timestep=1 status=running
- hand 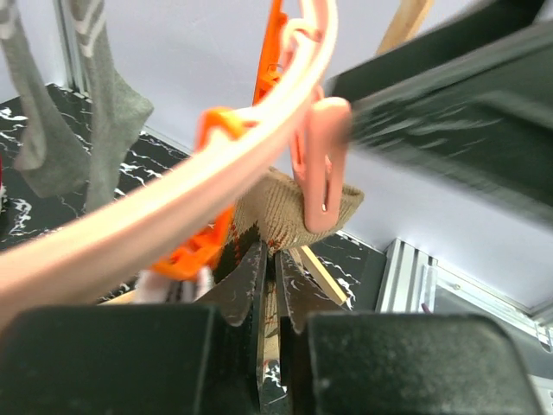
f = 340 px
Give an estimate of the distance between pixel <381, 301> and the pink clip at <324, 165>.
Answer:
494 mm
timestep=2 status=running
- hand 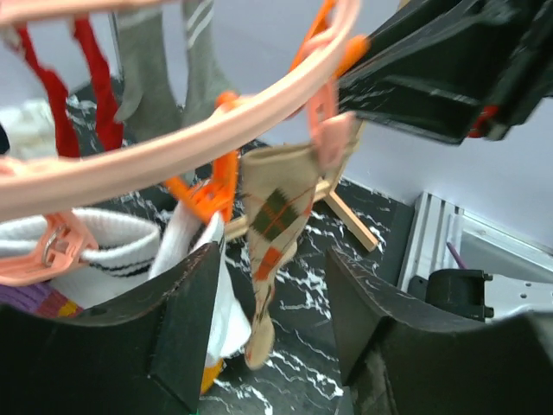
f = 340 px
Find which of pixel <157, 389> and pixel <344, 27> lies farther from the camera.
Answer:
pixel <344, 27>
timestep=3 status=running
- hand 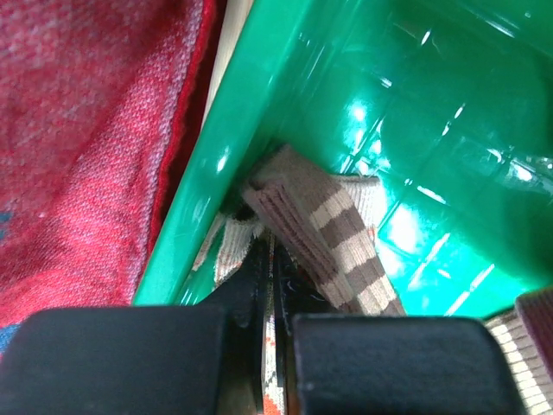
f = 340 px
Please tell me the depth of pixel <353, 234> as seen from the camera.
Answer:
126 mm
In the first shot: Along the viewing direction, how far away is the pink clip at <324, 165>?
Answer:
112 mm
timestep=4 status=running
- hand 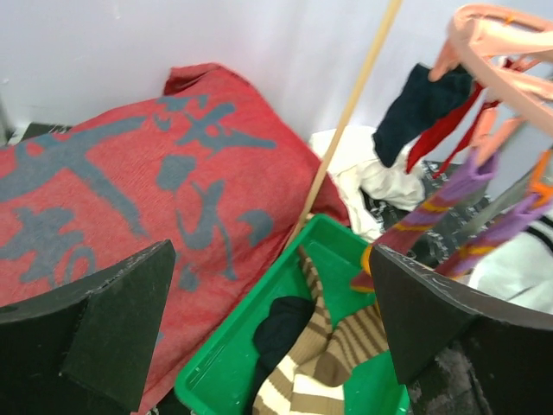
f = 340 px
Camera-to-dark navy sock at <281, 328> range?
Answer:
487 mm
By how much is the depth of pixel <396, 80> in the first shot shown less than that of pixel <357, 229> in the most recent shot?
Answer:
505 mm
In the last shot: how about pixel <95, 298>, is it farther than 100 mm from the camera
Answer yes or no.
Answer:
no
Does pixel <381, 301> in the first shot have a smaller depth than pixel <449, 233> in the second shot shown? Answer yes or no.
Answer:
yes
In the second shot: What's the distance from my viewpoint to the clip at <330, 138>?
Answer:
172 mm
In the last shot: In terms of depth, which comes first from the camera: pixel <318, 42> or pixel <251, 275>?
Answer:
pixel <251, 275>
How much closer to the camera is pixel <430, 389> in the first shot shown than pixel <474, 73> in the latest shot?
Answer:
297 mm
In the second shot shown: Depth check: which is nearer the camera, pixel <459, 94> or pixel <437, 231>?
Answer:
pixel <459, 94>
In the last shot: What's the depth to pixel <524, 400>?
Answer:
63 mm
